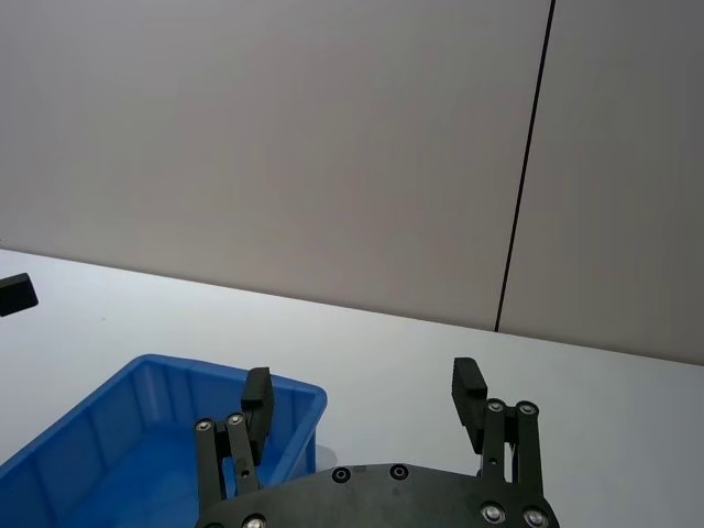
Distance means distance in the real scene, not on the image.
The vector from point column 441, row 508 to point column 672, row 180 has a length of 48 cm.
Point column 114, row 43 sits 57 cm from the camera.
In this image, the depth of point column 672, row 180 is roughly 44 cm.
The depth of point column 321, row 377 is 48 cm.
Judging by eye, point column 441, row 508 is 9 cm from the camera.
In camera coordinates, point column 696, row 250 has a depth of 45 cm.
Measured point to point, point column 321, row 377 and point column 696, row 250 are 42 cm apart.
